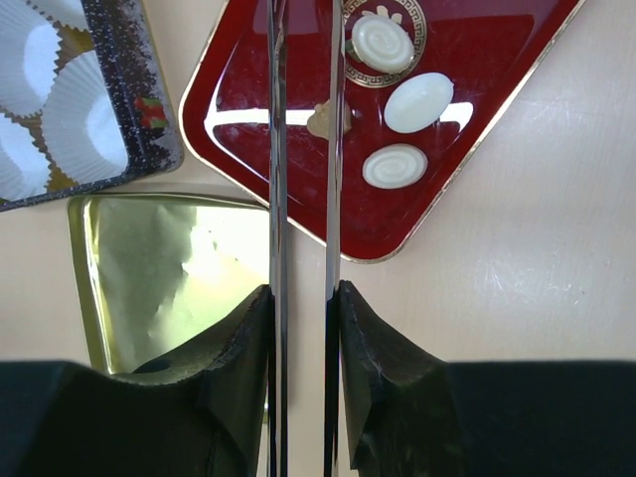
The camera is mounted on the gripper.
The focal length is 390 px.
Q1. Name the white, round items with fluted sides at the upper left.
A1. Paper baking cups

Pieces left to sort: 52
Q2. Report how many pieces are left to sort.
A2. 52 pieces

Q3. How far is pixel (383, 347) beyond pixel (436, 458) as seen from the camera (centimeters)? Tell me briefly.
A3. Approximately 5.2 centimeters.

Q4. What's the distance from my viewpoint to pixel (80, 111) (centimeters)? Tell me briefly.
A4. Close to 26.2 centimeters.

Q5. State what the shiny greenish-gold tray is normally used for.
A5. It is normally used for holding, carrying or serving things.

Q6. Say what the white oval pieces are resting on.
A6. The red tray

